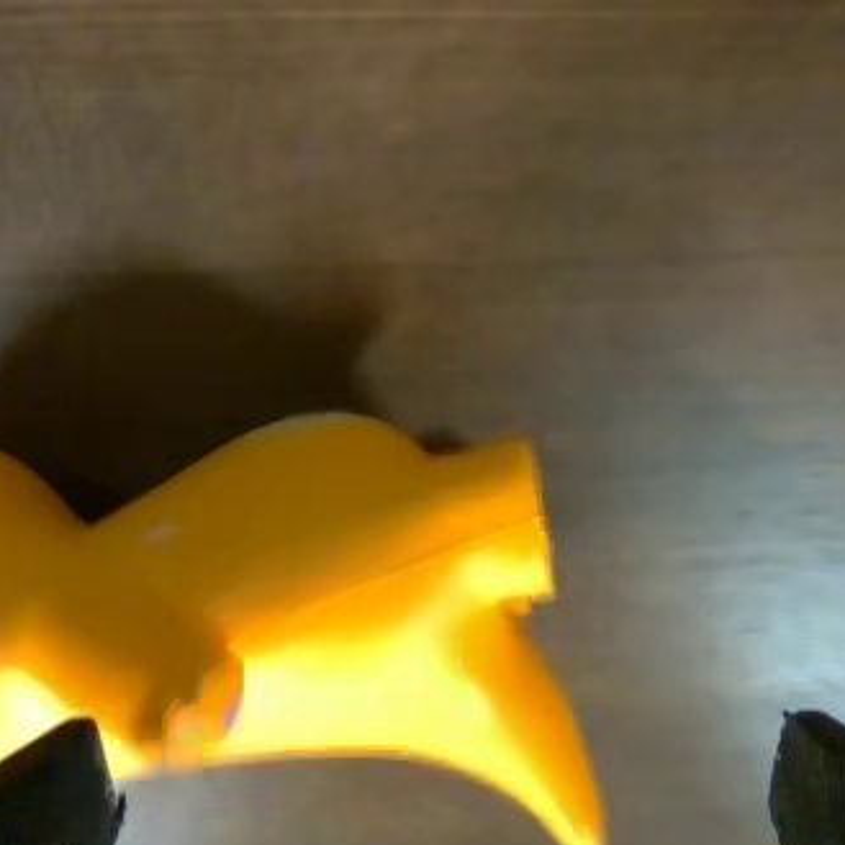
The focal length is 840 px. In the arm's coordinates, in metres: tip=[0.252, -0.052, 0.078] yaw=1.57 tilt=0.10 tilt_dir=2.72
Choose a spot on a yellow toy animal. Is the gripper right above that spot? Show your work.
Yellow toy animal: at (276, 617)
Spot straight below the gripper: (439, 606)
Offset right in the picture ≈ -0.025 m
Offset up in the picture ≈ 0.000 m
Picture right, in the arm's axes = (cos(yaw), sin(yaw)) = (cos(1.57), sin(1.57)) = (0.001, 1.000)
Picture up, in the arm's axes = (-sin(yaw), cos(yaw)) = (-1.000, 0.001)
Move = offset right × picture right + offset up × picture up = -0.025 × (0.001, 1.000) + 0.000 × (-1.000, 0.001) = (0.000, -0.025) m
Target = tip + move = (0.252, -0.052) + (0.000, -0.025) = (0.252, -0.077) m
Distance to move = √(0.000² + (-0.025)²) = 0.025 m
Lined up (within 0.02 m)? 0.025 ≥ 0.02, so no
